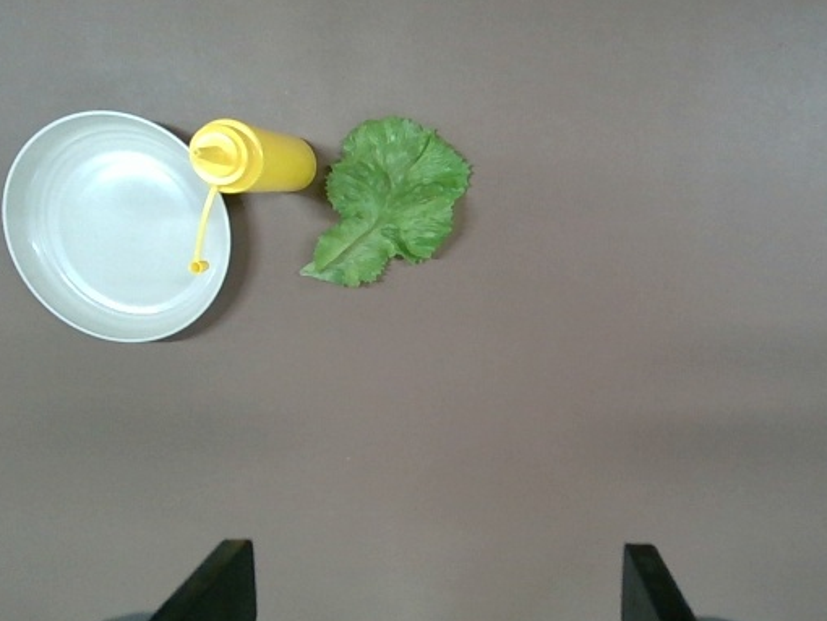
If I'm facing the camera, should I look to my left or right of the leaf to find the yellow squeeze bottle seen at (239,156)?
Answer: right
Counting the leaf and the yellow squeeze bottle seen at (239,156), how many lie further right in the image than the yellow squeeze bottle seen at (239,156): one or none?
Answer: one
